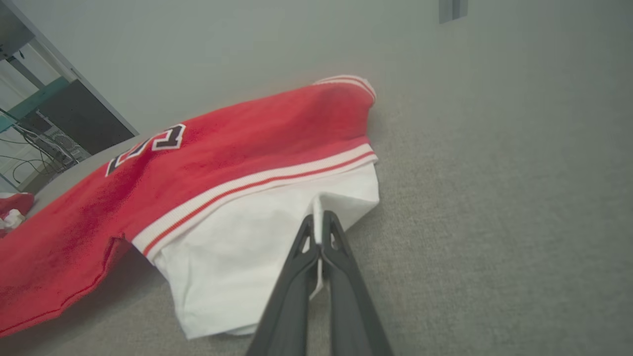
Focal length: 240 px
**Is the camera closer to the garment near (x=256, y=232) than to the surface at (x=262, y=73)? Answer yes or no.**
Yes.

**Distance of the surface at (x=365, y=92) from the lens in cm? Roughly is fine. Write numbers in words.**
Sixteen centimetres.

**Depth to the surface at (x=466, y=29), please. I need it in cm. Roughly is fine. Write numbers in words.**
Twenty-six centimetres.

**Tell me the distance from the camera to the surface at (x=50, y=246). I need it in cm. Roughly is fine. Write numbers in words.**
Sixteen centimetres.

